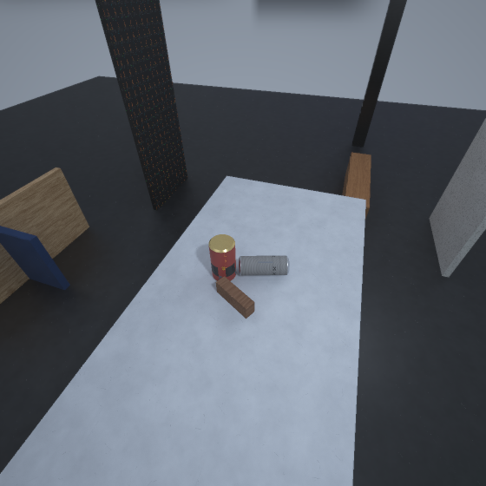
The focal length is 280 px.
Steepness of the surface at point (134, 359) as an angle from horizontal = 0 degrees
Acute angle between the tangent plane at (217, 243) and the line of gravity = 90 degrees
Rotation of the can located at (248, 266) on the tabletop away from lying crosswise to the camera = 0 degrees
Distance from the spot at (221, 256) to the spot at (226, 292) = 8.8 cm
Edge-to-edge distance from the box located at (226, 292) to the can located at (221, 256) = 0.9 cm
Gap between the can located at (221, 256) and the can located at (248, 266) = 0.8 cm
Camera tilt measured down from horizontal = 43 degrees
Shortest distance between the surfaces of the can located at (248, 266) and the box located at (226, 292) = 4.5 cm
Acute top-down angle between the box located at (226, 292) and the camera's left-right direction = 47 degrees
